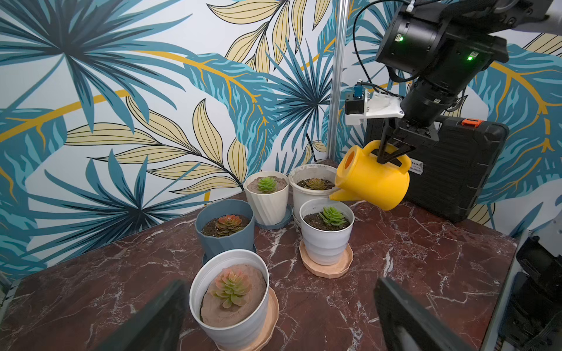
I need to move sideways to line up with the white pot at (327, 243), and the move is 10.3 cm to the right.
To bring the tool in line with the yellow watering can, nudge it right.
From the fingertips, the distance to the green succulent comes to 41.1 cm.
